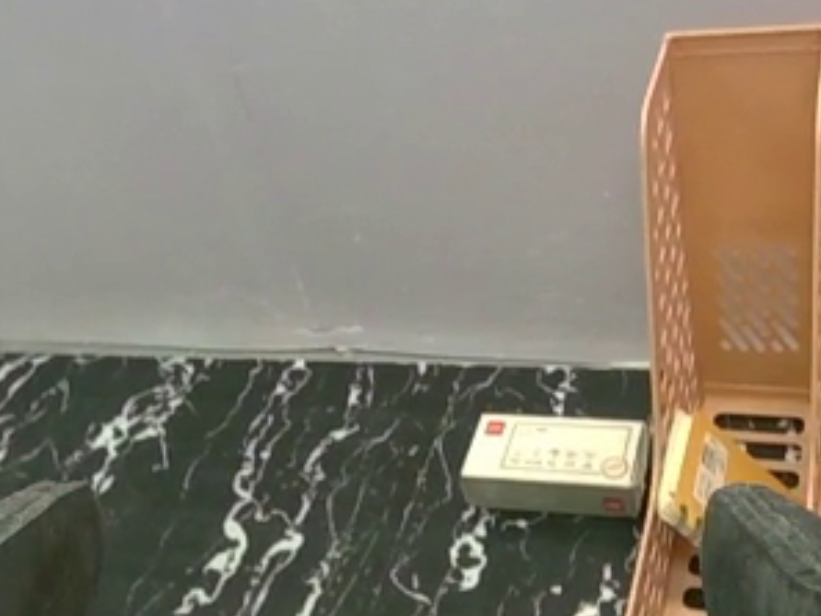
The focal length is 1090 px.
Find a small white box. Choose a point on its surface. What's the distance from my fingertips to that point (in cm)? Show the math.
Where the fingertips would meet: at (390, 503), depth: about 14.9 cm
Small white box: at (537, 465), depth: about 68.7 cm
Forward = object depth - fingertip depth = 68.7 - 14.9 = 53.8 cm
Right of the fingertips: about 6.3 cm
Down from the fingertips: about 3.7 cm
Total distance = sqrt(forward^2 + right^2 + down^2) = sqrt(53.8^2 + 6.3^2 + 3.7^2) = 54.3 cm
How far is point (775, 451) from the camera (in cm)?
68.9
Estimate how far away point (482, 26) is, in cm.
66.9
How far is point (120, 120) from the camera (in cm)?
79.7
